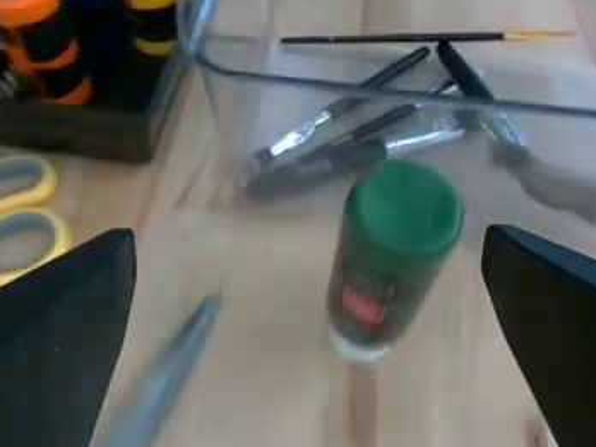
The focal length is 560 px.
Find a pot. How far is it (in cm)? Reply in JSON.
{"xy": [399, 249], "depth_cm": 15.0}
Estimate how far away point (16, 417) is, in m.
0.065
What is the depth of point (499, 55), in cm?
34.4
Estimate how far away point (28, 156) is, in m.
0.284
